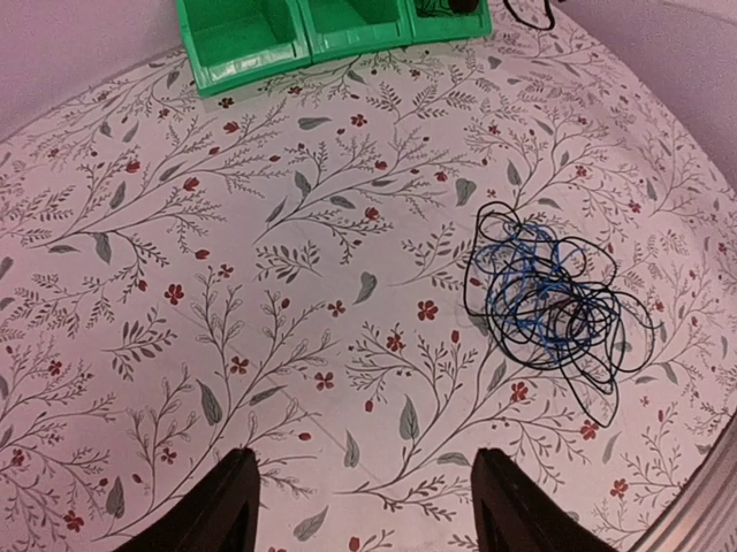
Query: The surface at 447,214 is how far from the camera? Give it in inches.
Result: Roughly 13.1 in from the viewpoint.
Query: Need the closer of the surface at 578,109 and the surface at 486,357 to the camera.
Result: Closer: the surface at 486,357
Query: the depth at the surface at 382,113? Give it in inches.
Result: Close to 14.8 in.
Query: At what distance from the camera does the surface at 606,240 appear? Give it in inches.
Result: About 13.3 in.
Query: Need depth of the surface at 95,90 from the camera. Give it in inches.
Result: I'd say 14.8 in.
